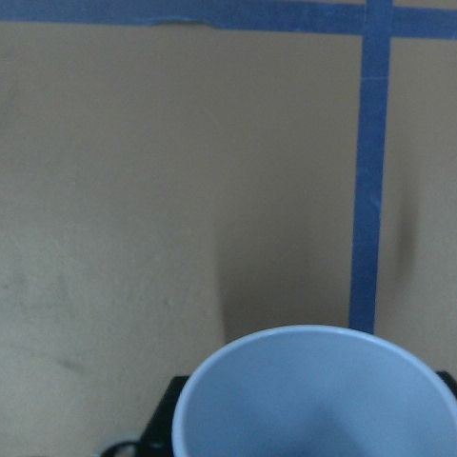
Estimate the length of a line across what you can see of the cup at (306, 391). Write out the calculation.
Physical span ≈ 7.9 cm
Opposite edges: (183, 391), (449, 391)
Span in the image = 449 − 183 = 266 px
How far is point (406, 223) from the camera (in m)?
0.162
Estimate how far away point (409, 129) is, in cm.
15.6
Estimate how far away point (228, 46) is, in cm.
14.7
